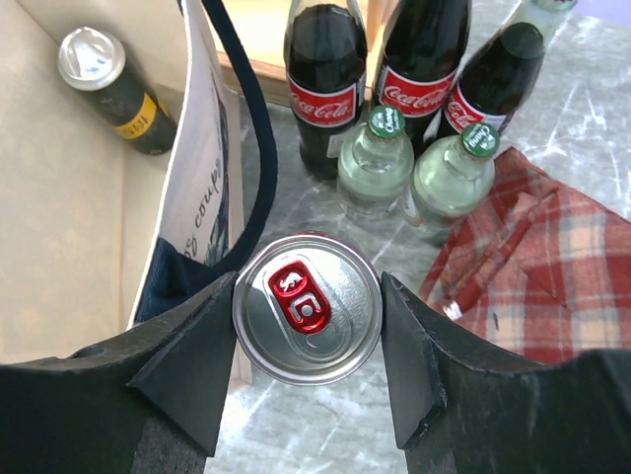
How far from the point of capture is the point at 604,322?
0.369m

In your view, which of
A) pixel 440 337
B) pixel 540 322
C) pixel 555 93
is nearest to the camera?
pixel 440 337

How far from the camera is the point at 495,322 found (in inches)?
14.25

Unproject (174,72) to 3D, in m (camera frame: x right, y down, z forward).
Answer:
(-0.155, -0.168, 0.399)

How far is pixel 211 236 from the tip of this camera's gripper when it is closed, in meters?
0.126

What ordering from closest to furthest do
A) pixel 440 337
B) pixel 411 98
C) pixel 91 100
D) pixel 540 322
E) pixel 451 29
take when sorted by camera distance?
1. pixel 440 337
2. pixel 451 29
3. pixel 411 98
4. pixel 91 100
5. pixel 540 322

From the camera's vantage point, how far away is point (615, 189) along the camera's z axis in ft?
1.417

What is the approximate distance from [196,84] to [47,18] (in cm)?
22.4

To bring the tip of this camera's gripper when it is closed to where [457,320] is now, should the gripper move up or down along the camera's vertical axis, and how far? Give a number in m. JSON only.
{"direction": "down", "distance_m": 0.060}

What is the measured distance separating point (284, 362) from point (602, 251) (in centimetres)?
37.8

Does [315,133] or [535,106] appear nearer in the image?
[315,133]

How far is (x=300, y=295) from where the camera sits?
0.129 meters

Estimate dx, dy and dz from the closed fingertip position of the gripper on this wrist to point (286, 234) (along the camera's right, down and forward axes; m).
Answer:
(-0.035, -0.019, 0.281)

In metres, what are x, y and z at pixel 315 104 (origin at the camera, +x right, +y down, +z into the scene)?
(-0.005, -0.099, 0.293)

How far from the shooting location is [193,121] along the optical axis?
194mm

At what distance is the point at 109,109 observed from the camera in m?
0.348

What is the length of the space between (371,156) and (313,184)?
0.498ft

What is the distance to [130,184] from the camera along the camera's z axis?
0.445 m

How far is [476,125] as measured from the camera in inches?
10.62

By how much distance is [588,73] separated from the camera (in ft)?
1.534

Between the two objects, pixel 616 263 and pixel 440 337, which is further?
pixel 616 263

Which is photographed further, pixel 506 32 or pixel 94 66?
pixel 94 66

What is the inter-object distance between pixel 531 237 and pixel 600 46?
0.940ft

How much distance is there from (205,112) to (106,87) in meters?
0.170

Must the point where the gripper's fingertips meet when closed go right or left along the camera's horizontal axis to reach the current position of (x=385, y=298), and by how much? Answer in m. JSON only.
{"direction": "right", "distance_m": 0.027}

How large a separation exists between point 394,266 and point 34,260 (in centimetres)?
32.8

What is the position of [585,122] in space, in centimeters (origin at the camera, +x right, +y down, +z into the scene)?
(30.9, -13.2, 45.2)
